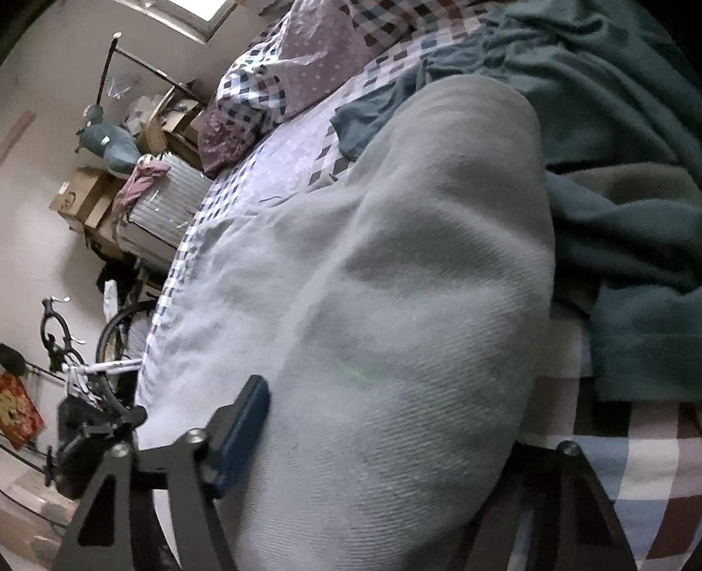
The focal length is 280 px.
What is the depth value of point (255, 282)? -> ~6.7in
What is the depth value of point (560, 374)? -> ~3.2in
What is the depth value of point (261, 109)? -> ~22.0in
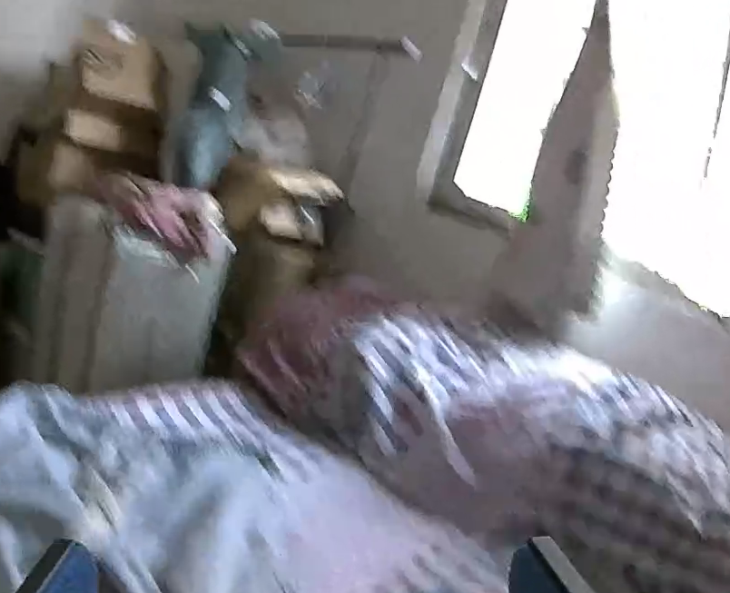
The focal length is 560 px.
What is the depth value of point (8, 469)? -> ~21.0in
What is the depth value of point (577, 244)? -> ~52.0in
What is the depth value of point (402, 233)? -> ~66.6in
